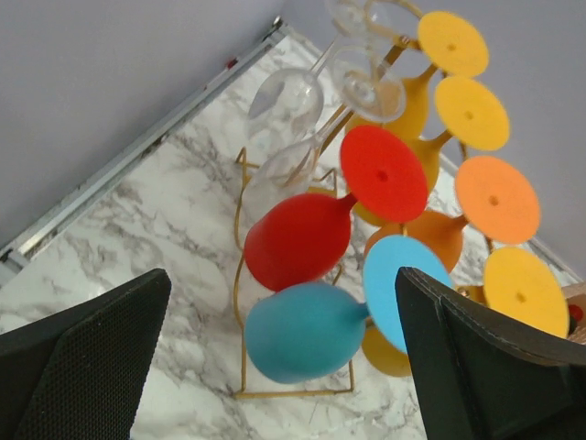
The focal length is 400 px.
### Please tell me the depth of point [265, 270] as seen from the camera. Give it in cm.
Approximately 35.6 cm.

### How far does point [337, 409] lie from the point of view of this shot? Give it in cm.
It's 53.9 cm away.

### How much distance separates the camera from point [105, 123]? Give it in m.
Its depth is about 0.492 m.

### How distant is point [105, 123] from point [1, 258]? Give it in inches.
Around 7.7 in, point to point.

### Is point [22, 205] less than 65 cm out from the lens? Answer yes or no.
yes

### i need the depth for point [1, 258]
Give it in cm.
Close to 45.5 cm.

